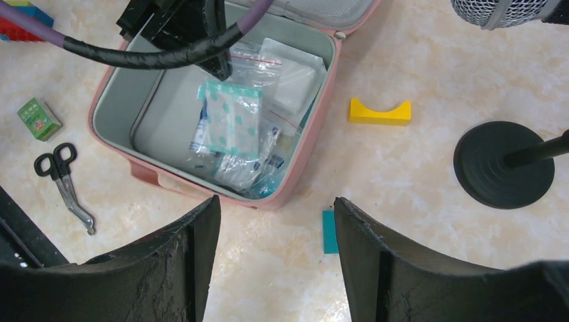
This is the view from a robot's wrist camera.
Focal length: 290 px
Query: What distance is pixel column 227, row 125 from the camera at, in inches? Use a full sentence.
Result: Pixel column 227, row 125 has a depth from the camera of 14.0 inches.
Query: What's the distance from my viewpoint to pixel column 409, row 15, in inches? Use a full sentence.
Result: Measured from the camera, pixel column 409, row 15 is 16.4 inches away.
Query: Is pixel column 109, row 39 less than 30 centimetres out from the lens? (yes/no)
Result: no
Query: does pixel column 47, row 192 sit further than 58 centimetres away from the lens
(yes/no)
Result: no
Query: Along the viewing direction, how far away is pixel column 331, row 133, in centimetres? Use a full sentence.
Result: The camera sees pixel column 331, row 133 at a depth of 39.1 centimetres.
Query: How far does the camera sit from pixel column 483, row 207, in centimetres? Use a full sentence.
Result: Pixel column 483, row 207 is at a depth of 35.4 centimetres.
